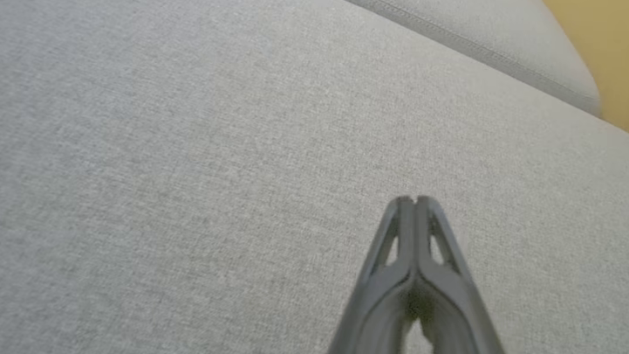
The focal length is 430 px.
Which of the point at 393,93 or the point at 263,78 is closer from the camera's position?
the point at 263,78

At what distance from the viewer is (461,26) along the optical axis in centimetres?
61.6

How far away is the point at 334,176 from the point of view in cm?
24.1

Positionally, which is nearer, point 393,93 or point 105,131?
point 105,131

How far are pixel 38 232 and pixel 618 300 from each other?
0.995ft

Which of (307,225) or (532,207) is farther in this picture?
(532,207)

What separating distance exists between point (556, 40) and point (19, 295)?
831 millimetres

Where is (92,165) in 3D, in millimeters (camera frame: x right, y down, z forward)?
(-95, -5, 209)

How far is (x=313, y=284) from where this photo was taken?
19.6 centimetres

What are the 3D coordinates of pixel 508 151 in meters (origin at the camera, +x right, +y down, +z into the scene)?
(0.149, -0.020, 0.310)

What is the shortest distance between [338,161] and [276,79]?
0.247ft

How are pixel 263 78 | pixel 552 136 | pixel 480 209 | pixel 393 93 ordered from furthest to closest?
pixel 552 136 > pixel 393 93 > pixel 263 78 > pixel 480 209

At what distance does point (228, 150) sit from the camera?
23.3 cm

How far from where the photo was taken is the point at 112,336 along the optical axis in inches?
6.63

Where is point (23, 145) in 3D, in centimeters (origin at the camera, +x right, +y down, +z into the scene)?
(-12.1, -1.3, 20.7)

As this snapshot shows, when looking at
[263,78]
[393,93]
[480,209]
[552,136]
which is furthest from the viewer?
[552,136]

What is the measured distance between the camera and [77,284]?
0.577ft

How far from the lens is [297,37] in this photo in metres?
0.336

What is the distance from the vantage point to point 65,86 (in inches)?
9.29

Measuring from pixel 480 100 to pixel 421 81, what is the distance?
61 millimetres

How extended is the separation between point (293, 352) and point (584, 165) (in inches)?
11.86

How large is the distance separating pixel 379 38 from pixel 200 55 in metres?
0.173

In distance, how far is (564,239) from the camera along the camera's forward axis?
25.9 centimetres
